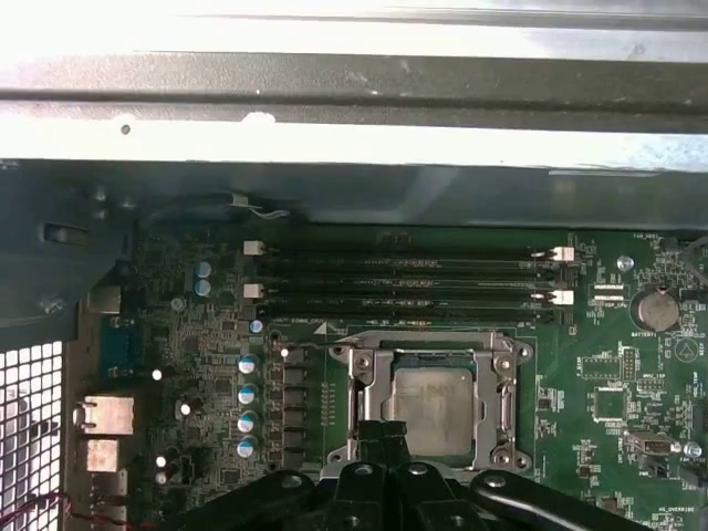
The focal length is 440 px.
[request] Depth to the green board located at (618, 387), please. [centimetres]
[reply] 22
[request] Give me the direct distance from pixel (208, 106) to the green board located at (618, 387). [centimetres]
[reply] 24
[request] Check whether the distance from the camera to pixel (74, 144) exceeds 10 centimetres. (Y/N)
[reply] N.
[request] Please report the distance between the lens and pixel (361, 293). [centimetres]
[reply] 22
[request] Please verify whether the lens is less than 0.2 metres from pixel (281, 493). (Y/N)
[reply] Y.
